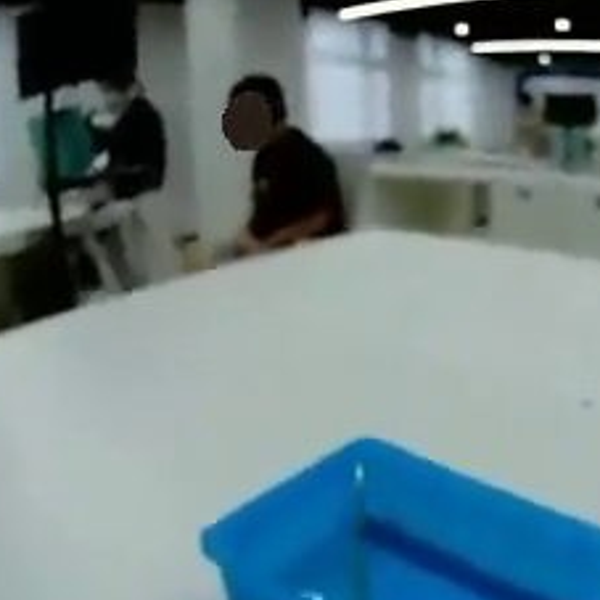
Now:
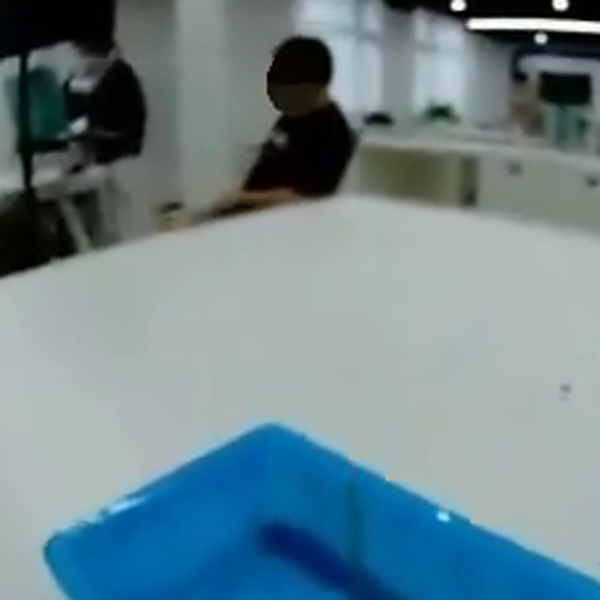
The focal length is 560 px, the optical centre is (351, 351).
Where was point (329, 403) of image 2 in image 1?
[383, 420]
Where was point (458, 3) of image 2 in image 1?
[462, 28]
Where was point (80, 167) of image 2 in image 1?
[104, 202]
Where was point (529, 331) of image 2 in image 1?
[550, 353]
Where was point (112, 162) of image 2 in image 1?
[135, 197]
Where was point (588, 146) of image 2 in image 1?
[594, 166]
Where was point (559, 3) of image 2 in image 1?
[561, 24]
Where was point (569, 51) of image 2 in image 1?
[573, 71]
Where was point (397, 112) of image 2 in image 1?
[406, 139]
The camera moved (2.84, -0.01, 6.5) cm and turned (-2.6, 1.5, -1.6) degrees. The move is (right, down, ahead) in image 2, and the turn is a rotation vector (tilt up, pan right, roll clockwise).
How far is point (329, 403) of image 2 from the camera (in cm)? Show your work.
Same point in image 1: (383, 420)
Lens distortion: small
With the camera's turn undone = (383, 420) rotated by (2.6, -1.5, 1.6) degrees = (367, 395)
Disparity in x = 367 − 329 = 38 px
Pixels from centre = 367 − 351 = 16 px
Depth = (focal length × move right − pixels from centre × move ahead) / disparity = (560 × 2.84 − 16 × 6.5) / 38 = (1590.4 − 104) / 38 = 1486.4 / 38 = 39.1 cm
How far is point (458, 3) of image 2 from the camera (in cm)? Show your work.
Same point in image 1: (462, 28)
Lens distortion: too large to triangulate
Depth ≈ 480.2 cm
